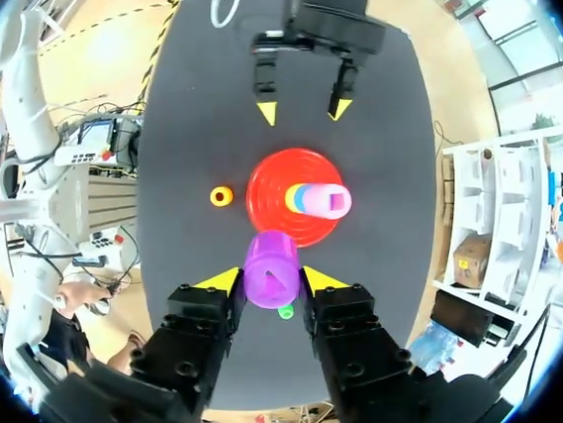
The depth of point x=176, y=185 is 33.6 centimeters.
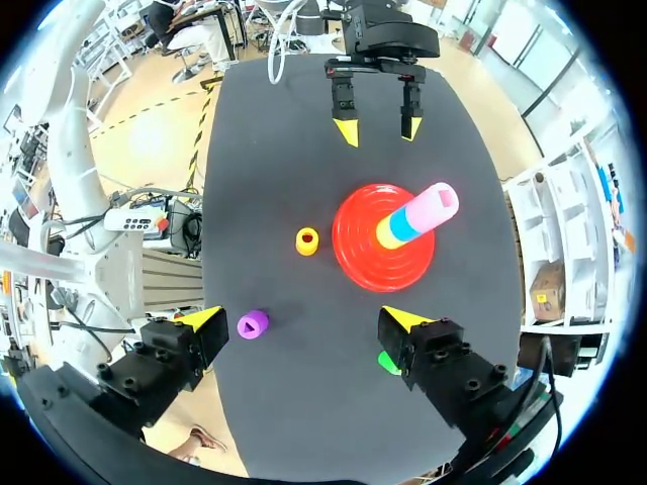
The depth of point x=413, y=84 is 20.3 centimeters.
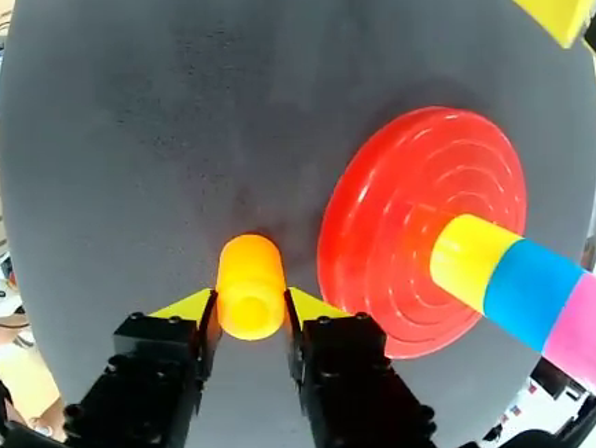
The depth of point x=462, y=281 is 13.2 centimeters.
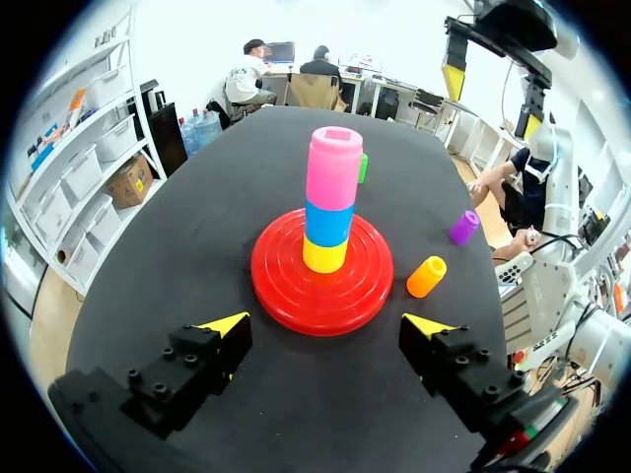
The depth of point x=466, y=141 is 221.9 centimeters.
